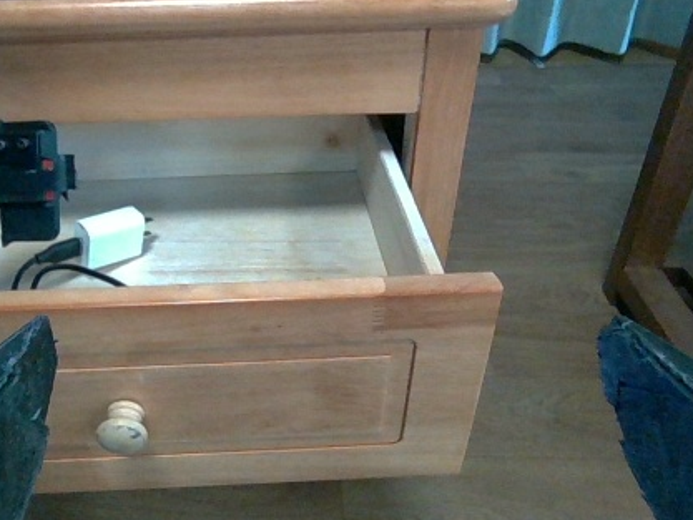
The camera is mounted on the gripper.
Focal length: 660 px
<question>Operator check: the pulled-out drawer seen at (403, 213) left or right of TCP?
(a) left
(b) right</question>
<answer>b</answer>
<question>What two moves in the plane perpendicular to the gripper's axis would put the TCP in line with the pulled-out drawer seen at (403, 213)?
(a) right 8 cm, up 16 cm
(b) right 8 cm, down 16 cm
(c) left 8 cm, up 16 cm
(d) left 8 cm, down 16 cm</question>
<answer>b</answer>
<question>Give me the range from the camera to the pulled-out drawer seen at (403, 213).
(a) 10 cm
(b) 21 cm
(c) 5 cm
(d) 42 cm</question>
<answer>d</answer>
